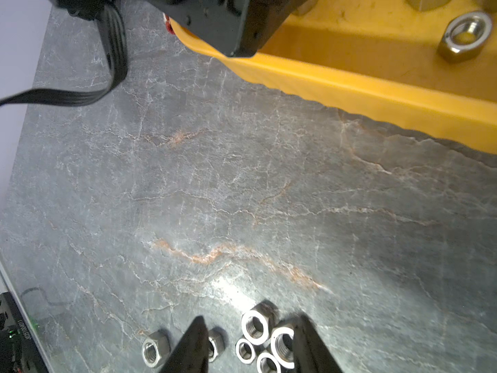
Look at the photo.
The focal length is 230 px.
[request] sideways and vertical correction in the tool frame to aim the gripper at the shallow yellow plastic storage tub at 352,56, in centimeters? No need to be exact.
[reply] right by 7 cm, then up by 10 cm
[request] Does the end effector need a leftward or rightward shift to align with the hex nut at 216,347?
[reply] left
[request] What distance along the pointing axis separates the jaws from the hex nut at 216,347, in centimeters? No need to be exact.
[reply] roughly 5 cm
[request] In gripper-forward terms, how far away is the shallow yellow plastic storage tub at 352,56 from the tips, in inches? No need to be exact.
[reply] roughly 4 in
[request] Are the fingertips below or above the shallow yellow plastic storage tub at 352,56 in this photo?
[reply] below
